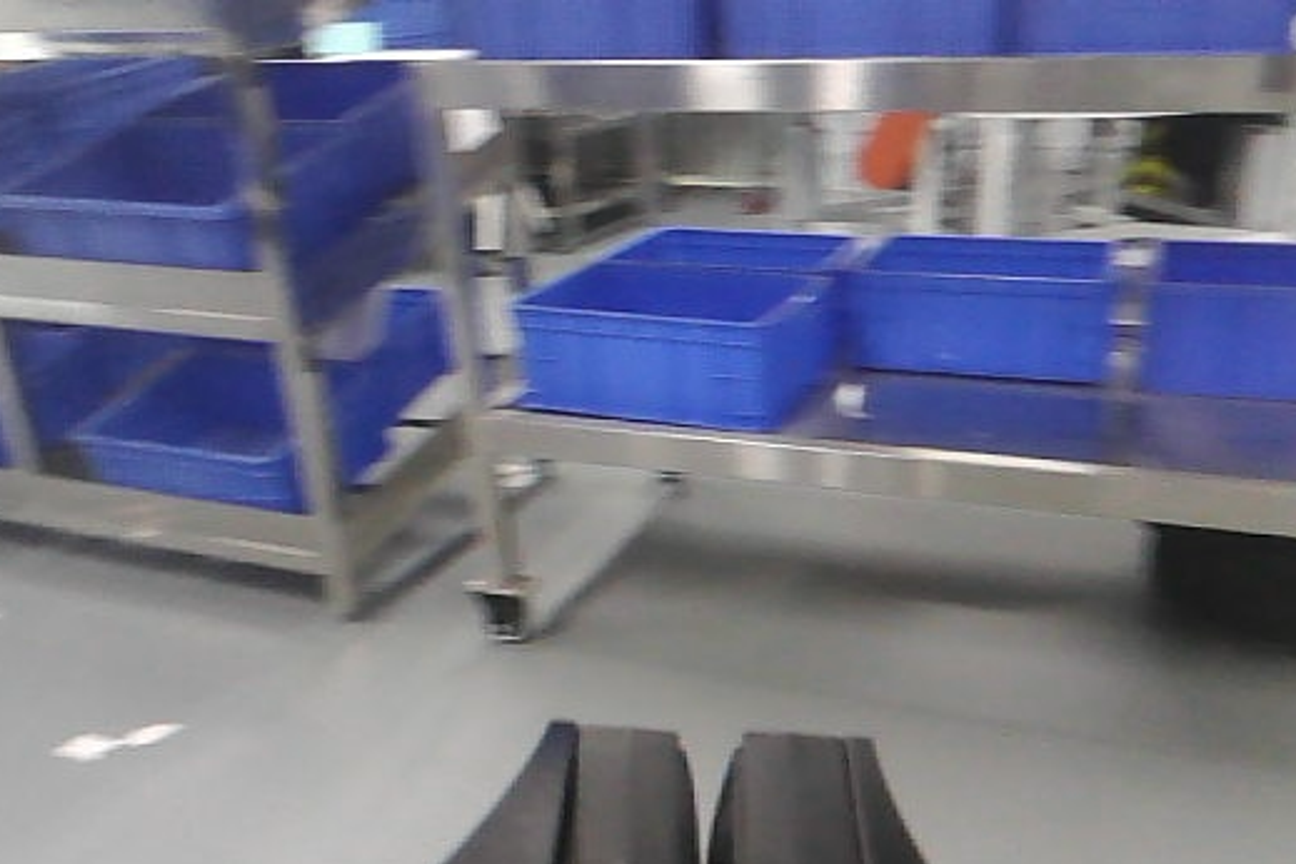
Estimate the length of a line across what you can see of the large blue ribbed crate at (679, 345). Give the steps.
Real span: about 45.7 cm
Opposite edges: (523, 333), (832, 357)
Span in the image = sqrt((832 - 523)^2 + (357 - 333)^2) = 310 px
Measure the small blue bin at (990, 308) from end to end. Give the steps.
Real span: about 37.1 cm
Opposite edges: (849, 303), (1111, 313)
Span in the image = sqrt((1111 - 849)^2 + (313 - 303)^2) = 262 px
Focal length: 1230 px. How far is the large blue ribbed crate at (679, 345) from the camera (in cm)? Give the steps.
Distance = focal length * real span / span in the image = 1230 * 45.7 / 310 = 181.3 cm
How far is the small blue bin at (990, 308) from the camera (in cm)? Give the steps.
Distance = focal length * real span / span in the image = 1230 * 37.1 / 262 = 174.2 cm
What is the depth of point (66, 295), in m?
2.030
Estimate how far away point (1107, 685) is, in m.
1.847
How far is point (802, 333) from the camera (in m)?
1.745
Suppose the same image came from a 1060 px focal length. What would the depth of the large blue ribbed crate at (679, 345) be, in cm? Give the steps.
Distance = focal length * real span / span in the image = 1060 * 45.7 / 310 = 156.3 cm
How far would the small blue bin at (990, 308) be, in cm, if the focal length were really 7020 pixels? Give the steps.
Distance = focal length * real span / span in the image = 7020 * 37.1 / 262 = 994.1 cm
